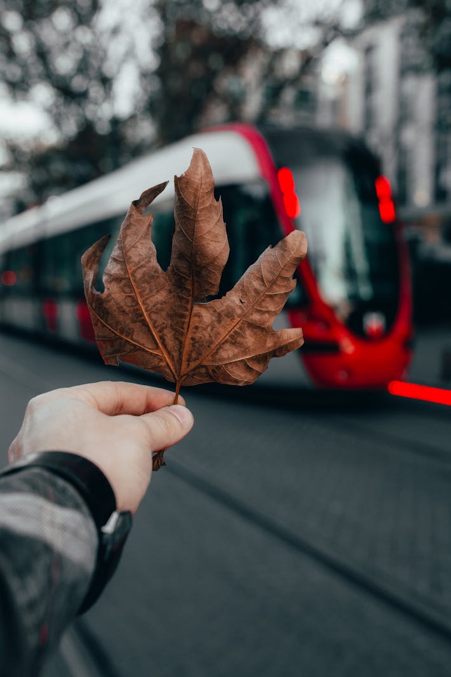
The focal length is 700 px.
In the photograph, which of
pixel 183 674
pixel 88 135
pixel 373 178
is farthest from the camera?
pixel 88 135

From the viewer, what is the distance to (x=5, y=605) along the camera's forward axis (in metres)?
0.43

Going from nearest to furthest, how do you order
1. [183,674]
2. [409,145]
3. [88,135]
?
[183,674], [88,135], [409,145]

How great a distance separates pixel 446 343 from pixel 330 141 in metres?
9.58

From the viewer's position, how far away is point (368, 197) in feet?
20.8

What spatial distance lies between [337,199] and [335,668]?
4045 mm

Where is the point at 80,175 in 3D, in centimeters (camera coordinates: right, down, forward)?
(-390, -438, 1898)

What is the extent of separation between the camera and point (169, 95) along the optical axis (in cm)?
1475

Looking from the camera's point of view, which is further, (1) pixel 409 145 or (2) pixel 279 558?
(1) pixel 409 145

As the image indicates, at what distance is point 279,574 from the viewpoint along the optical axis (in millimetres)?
3966

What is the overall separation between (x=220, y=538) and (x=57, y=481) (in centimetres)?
412

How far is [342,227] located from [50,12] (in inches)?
434

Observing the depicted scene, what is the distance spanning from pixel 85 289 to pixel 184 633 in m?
3.25

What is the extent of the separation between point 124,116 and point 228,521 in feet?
44.1

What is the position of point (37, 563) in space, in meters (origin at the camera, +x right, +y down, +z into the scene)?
(-0.12, 0.15, 0.46)

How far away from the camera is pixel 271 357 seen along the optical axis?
1.67 feet

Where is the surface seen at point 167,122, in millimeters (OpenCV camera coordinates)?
(-1239, -4633, 15149)

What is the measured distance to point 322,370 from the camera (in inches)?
273

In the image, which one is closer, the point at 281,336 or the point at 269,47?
the point at 281,336

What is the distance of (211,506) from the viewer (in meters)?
5.04

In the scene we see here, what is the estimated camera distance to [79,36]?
15.0m

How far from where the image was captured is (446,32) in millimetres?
12541

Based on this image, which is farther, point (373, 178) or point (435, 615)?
point (373, 178)
